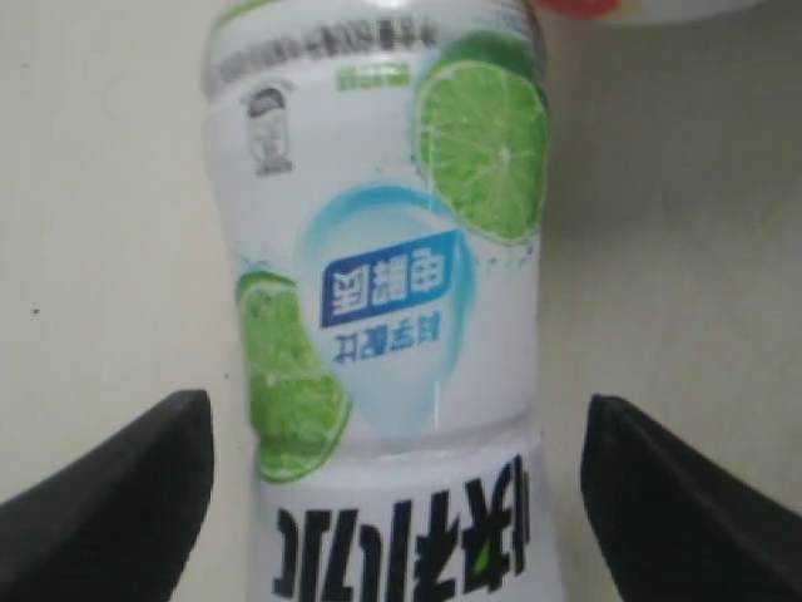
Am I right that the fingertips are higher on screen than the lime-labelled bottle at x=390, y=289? no
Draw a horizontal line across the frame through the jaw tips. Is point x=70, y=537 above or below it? below
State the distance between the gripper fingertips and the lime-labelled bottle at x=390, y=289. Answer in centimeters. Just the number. 3.6
